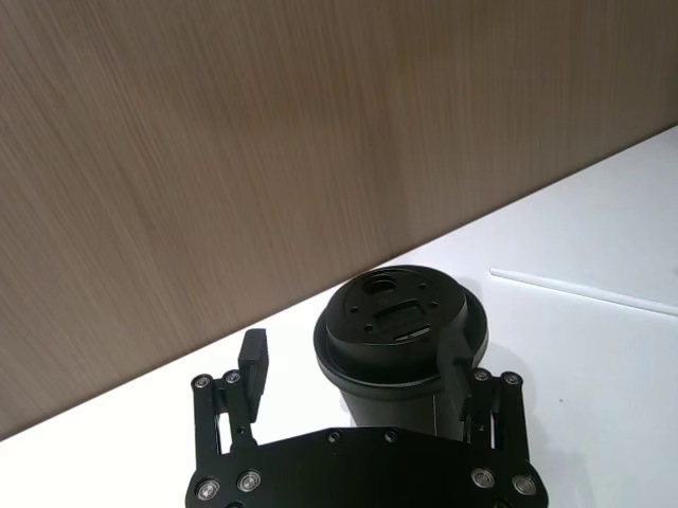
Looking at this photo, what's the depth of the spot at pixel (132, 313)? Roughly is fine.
35 cm

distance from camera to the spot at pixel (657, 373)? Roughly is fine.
28 cm

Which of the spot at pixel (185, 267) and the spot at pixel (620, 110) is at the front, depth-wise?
The spot at pixel (185, 267)

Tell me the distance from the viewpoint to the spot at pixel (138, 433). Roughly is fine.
33 cm

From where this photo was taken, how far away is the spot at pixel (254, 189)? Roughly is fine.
36 cm

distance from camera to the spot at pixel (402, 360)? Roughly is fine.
19 cm

